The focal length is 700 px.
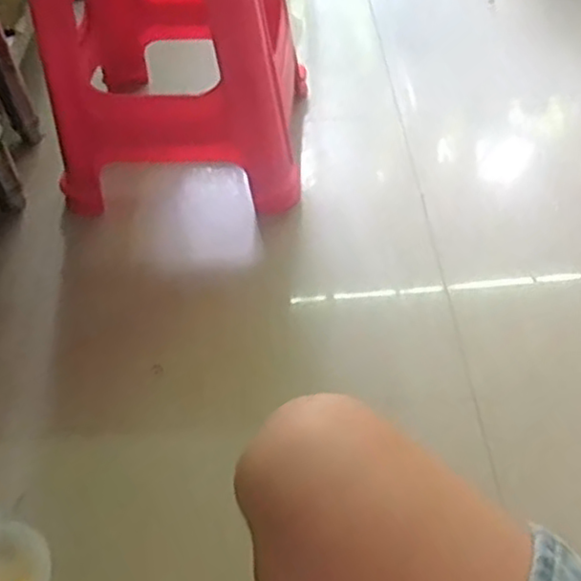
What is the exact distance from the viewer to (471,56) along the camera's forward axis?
156.5 centimetres

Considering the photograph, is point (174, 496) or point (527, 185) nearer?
point (174, 496)

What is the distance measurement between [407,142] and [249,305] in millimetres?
460

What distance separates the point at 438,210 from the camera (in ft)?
3.813

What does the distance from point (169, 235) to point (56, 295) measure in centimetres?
19.5

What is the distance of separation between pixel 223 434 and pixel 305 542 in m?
0.533

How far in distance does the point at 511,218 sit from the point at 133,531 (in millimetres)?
739

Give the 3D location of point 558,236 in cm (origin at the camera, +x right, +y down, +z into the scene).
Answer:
(44.2, -8.9, 112.9)

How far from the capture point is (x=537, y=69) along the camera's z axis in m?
1.515

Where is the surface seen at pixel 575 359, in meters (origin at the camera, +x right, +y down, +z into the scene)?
(0.391, 0.095, 0.946)

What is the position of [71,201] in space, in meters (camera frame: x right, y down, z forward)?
(-0.362, -0.150, 1.190)

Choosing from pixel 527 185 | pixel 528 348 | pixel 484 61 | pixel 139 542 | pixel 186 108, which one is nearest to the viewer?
pixel 139 542

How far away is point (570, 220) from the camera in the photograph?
3.736ft

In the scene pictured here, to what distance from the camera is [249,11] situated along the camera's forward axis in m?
0.979

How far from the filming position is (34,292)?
1.109 m

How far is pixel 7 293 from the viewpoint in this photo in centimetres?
110.7

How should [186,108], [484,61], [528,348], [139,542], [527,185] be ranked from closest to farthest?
[139,542] → [528,348] → [186,108] → [527,185] → [484,61]

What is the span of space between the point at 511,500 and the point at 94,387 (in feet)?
1.785

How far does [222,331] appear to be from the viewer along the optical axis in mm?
1023

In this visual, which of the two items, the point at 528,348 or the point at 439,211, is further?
the point at 439,211

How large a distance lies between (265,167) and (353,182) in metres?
0.205

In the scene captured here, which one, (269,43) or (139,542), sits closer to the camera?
(139,542)

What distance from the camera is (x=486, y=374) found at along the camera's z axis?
3.036ft
